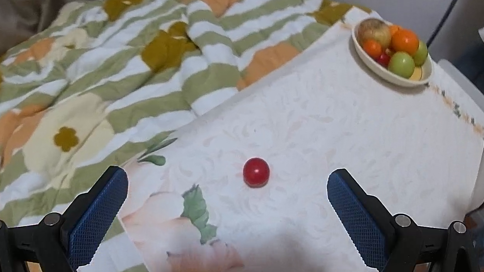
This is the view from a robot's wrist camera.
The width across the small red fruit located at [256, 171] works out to three centimetres.
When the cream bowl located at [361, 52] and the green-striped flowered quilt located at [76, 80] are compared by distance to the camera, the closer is the cream bowl.
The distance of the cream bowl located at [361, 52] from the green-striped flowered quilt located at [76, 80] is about seventy-seven centimetres.
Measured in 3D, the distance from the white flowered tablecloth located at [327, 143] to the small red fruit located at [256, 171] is eleven centimetres.
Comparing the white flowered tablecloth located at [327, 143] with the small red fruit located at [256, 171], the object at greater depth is the white flowered tablecloth.
